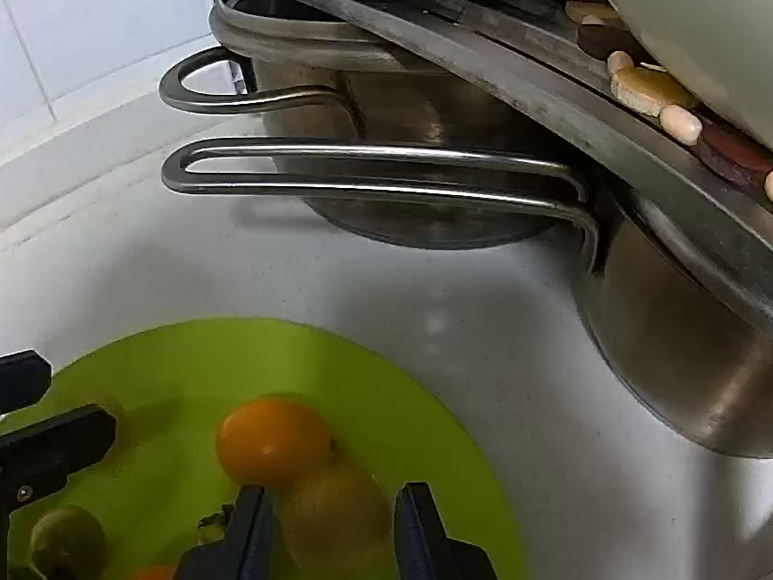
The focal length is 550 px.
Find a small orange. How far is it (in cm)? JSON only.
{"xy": [272, 444], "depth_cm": 16.9}
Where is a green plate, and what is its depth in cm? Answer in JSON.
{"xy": [173, 379], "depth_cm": 21.3}
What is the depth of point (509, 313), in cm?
22.9
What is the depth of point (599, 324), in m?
0.20
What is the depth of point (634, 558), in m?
0.16
